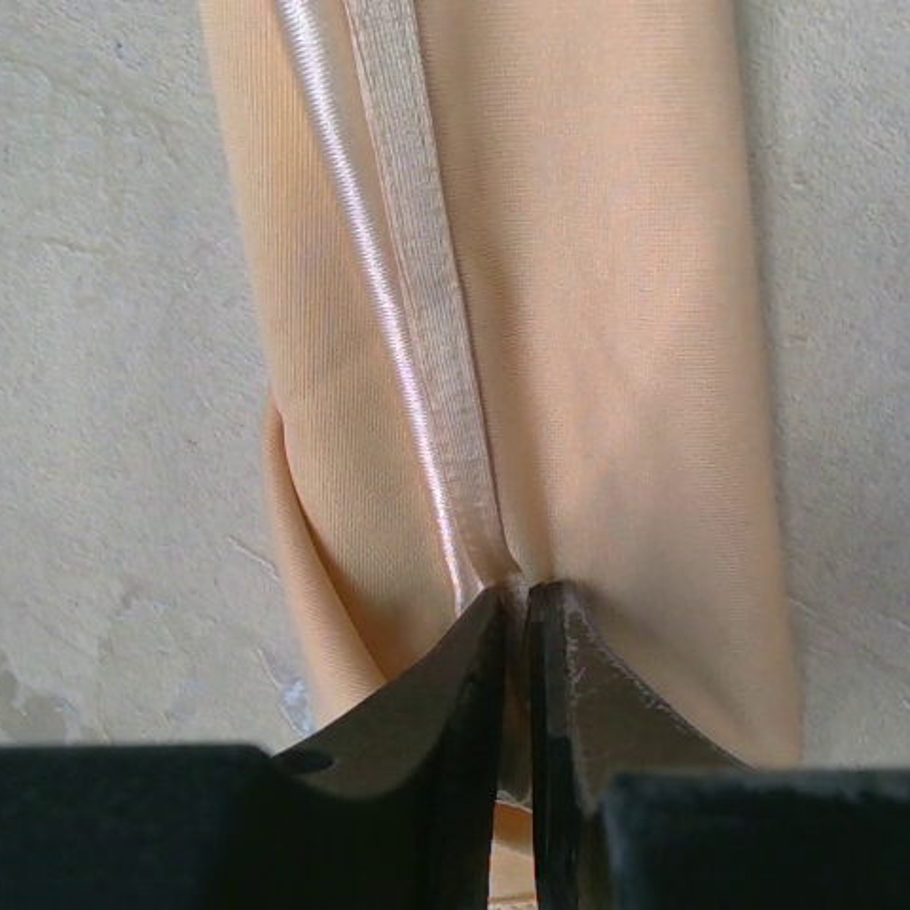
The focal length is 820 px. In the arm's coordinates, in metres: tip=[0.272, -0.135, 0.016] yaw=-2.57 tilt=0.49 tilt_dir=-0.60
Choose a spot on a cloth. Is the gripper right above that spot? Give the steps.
Cloth: pixel (582, 90)
Spot straight below the gripper: (542, 579)
Error right in the image ≈ 0.008 m
Error up in the image ≈ 0.085 m
Image right, in the arm's axes = (cos(yaw), sin(yaw)) = (cos(-2.57), sin(-2.57)) = (-0.841, -0.541)
Image up, in the arm's axes = (-sin(yaw), cos(yaw)) = (0.541, -0.841)
Move = error right × image right + error up × image up = 0.008 × (-0.841, -0.541) + 0.085 × (0.541, -0.841) = (0.039, -0.076) m
Goal = tip + move = (0.272, -0.135) + (0.039, -0.076) = (0.311, -0.211) m
Length of the move = √(0.039² + (-0.076)²) = 0.085 m
Lined up (within 0.02 m)? 0.085 ≥ 0.02, so no
